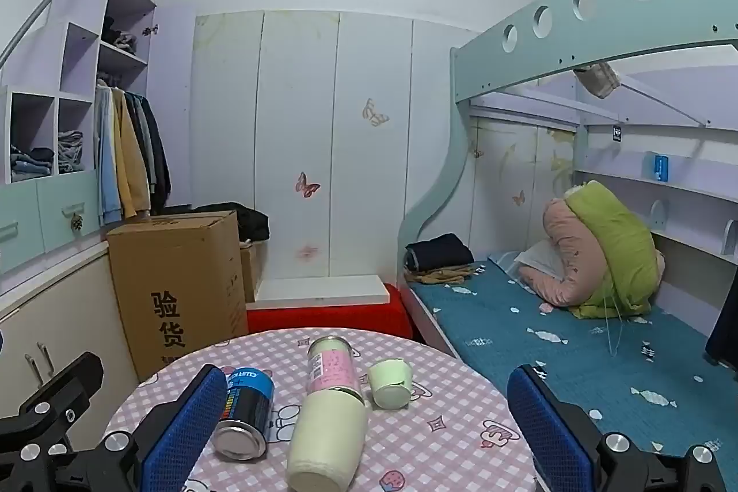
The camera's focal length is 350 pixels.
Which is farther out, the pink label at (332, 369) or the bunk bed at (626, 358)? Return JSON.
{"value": "bunk bed"}
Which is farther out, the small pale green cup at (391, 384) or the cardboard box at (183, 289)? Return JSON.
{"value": "cardboard box"}
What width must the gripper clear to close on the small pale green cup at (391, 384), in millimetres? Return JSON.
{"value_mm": 56}
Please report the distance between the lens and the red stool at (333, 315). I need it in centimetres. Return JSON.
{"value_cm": 157.6}
